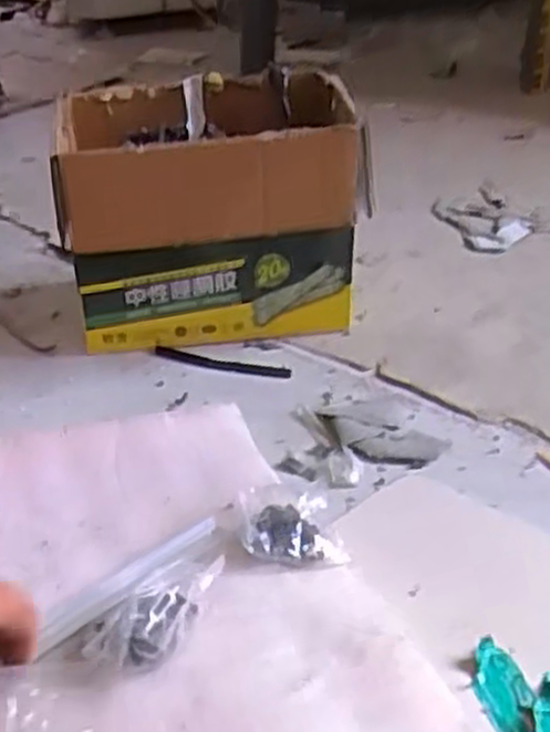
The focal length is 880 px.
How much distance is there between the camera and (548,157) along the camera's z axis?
5.125ft

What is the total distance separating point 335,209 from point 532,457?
12.82 inches

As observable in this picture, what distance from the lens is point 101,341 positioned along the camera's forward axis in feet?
3.372

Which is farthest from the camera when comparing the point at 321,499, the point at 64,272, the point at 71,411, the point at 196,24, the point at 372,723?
the point at 196,24

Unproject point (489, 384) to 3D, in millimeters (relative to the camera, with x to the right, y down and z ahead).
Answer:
(223, 21, 961)

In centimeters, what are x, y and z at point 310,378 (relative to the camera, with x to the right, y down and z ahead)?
(3.8, 1.5, 97.9)

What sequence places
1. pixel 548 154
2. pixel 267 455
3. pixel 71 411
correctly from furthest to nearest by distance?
pixel 548 154, pixel 71 411, pixel 267 455

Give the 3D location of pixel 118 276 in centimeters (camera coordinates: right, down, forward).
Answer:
(-17.3, -9.8, 97.7)

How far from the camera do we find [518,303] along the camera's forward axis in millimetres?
1108

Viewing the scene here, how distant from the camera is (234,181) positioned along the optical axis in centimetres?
93.1

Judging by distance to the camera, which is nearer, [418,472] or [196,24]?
[418,472]

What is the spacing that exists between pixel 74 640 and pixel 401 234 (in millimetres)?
827

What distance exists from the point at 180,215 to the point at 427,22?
1.529 m

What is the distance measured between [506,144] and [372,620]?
3.793 ft

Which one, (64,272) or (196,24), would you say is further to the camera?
(196,24)

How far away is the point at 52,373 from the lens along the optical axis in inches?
38.91

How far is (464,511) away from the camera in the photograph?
777 millimetres

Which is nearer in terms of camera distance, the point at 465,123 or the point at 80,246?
the point at 80,246

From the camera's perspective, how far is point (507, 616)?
0.669 metres

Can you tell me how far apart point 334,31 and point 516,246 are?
124.6 cm

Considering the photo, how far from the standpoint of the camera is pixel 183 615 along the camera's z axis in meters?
0.612

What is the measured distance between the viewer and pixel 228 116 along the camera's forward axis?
3.731ft

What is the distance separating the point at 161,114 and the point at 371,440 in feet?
1.717
